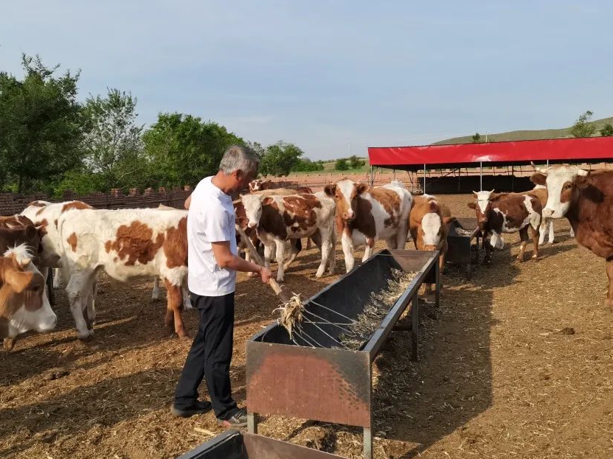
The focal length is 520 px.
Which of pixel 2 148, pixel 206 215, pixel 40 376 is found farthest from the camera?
pixel 2 148

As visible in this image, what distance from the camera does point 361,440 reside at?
4.16 metres

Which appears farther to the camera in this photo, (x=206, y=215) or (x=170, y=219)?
(x=170, y=219)

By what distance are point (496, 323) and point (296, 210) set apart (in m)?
4.90

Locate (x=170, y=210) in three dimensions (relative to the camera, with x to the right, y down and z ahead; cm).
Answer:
(-199, -28, 739)

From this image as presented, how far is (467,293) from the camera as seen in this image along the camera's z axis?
905cm

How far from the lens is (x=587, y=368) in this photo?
5500mm

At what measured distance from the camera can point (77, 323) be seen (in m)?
6.68

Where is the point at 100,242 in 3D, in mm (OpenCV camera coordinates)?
(-2825, 182, 6893)

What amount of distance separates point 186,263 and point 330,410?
12.8 ft

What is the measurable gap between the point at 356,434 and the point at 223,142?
1732 inches

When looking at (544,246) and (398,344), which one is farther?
(544,246)

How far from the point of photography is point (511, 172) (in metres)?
35.3

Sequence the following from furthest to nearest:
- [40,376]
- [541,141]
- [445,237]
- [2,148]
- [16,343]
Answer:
[541,141] > [2,148] > [445,237] > [16,343] > [40,376]

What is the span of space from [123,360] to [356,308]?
2877 mm

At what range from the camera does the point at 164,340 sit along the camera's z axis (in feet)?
22.0

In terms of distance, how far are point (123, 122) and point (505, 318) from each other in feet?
113

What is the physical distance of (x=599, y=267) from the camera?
10336mm

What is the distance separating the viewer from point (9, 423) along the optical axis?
445 centimetres

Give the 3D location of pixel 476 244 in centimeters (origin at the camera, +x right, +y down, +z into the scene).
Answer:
(377, 34, 1177)

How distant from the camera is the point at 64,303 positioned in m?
8.77

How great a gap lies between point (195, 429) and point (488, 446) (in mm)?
2336

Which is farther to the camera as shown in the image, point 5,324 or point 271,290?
point 271,290
